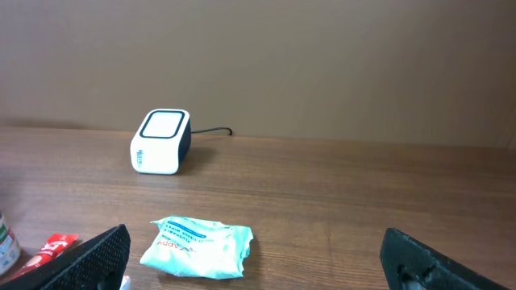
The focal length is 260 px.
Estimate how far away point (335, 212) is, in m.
0.388
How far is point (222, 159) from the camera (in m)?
0.535
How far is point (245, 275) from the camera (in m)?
0.291
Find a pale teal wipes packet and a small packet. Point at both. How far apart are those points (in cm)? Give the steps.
Pale teal wipes packet: pixel (199, 248), depth: about 28.7 cm
Small packet: pixel (60, 241), depth: about 31.7 cm
Gap across the image: about 17.8 cm
Depth gap = 31.7 - 28.7 = 3.0 cm
Total distance = sqrt(gap across the image^2 + depth gap^2) = sqrt(17.8^2 + 3.0^2) = 18.1 cm
